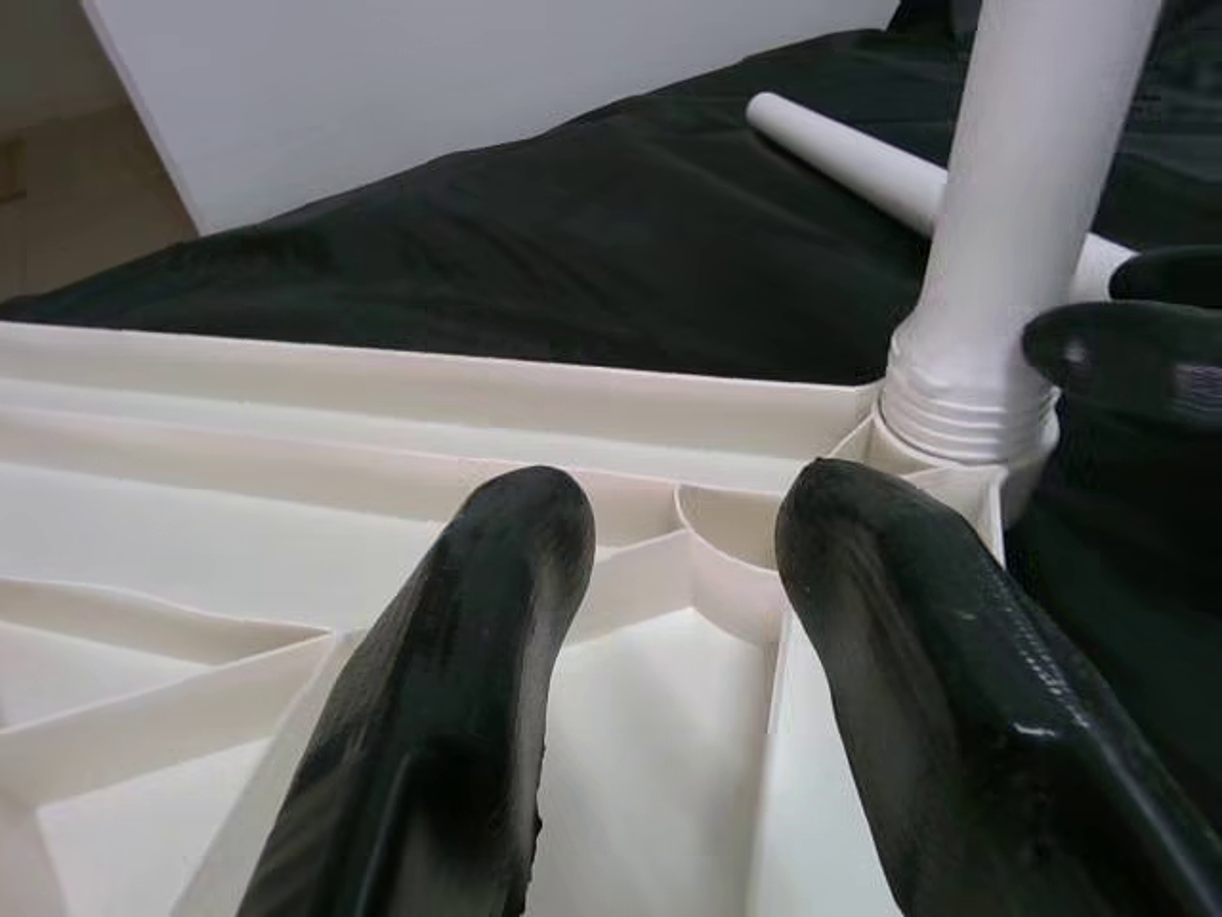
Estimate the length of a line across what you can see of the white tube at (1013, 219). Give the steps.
Real span ≈ 3.5 cm
Edge pixels: (943, 201), (1084, 238)
Apparent span = √((1084 − 943)² + (238 − 201)²) = 146 px
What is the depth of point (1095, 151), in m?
0.181
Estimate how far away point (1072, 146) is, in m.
0.179
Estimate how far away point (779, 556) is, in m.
0.101
